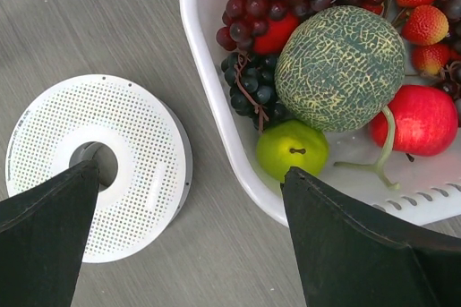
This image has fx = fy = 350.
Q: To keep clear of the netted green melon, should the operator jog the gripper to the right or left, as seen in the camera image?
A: left
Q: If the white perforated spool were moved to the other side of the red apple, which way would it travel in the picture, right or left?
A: right
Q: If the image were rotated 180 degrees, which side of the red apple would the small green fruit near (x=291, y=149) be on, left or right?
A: right
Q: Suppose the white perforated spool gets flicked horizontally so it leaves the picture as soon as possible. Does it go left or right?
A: left
